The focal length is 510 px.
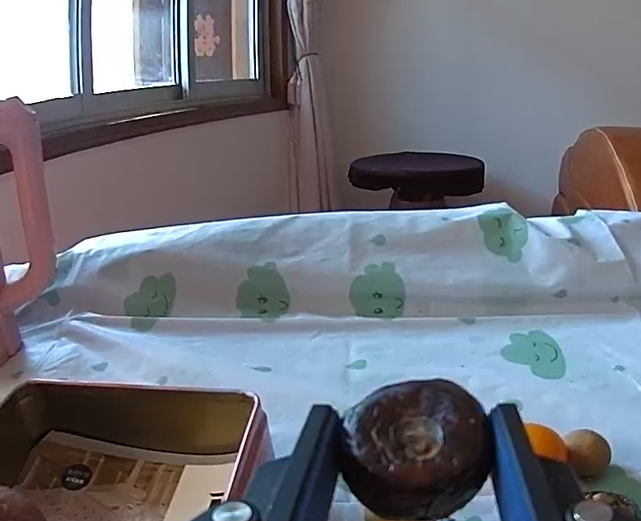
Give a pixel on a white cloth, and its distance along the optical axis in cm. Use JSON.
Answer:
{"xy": [428, 322], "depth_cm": 37.4}

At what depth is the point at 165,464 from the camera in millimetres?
242

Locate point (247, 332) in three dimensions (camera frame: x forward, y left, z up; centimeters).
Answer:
(37.1, 5.5, -5.3)

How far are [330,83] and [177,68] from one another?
0.995 meters

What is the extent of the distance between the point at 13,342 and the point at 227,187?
1642mm

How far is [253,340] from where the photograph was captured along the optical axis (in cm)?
36.0

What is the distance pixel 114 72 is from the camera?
1.484 m

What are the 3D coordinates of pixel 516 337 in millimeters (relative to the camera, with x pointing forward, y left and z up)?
(344, -142, -56)

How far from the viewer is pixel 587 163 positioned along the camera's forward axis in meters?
1.528

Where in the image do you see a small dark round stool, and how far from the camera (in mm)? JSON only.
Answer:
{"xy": [417, 175], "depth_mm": 1998}

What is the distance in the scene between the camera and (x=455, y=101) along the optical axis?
2.361 metres

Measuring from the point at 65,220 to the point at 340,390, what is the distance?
1.207m

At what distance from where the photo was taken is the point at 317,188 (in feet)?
7.903

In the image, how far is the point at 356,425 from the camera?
0.109m

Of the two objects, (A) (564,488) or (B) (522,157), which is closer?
(A) (564,488)

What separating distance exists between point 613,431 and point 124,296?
37.7 cm

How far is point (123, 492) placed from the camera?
22.3 cm

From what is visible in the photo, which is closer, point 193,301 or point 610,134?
point 193,301

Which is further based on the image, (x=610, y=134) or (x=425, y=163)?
(x=425, y=163)
